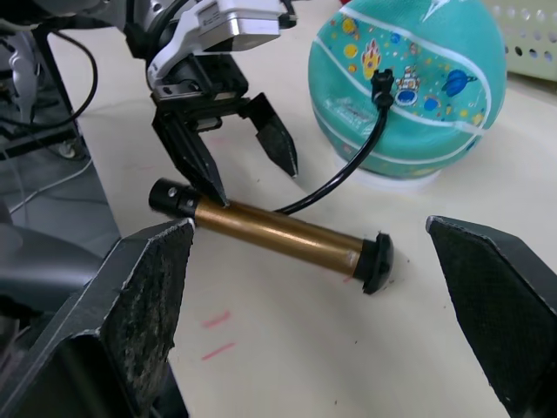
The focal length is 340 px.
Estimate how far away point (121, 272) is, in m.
0.065
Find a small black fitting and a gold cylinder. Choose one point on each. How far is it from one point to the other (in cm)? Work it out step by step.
Small black fitting: pixel (381, 80), depth ≈ 27.8 cm
Gold cylinder: pixel (279, 232), depth ≈ 25.0 cm
Difference in the image plane ≈ 14.8 cm
Depth difference = 27.8 − 25.0 = 2.8 cm
Distance = √(difference in the image plane² + depth difference²) = √(14.8² + 2.8²) = 15.1 cm
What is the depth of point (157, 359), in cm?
7.3
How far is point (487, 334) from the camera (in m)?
0.074
